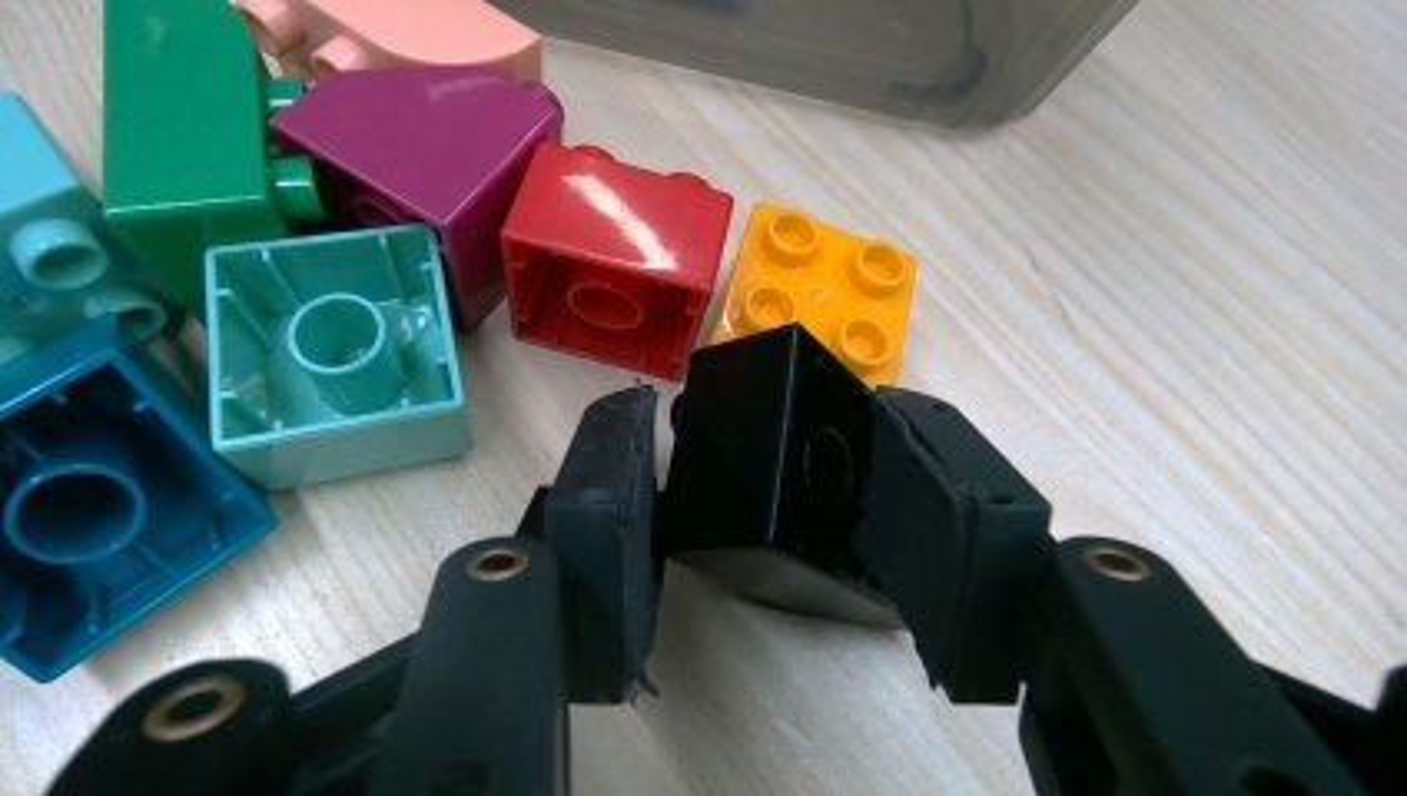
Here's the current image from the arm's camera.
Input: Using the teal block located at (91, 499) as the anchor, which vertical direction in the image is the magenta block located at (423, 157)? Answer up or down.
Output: up
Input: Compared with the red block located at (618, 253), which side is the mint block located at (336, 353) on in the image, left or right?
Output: left
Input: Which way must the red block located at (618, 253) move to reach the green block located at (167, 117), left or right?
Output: left
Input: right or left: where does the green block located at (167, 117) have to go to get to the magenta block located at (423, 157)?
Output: right
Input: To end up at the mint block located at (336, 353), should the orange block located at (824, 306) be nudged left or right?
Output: left
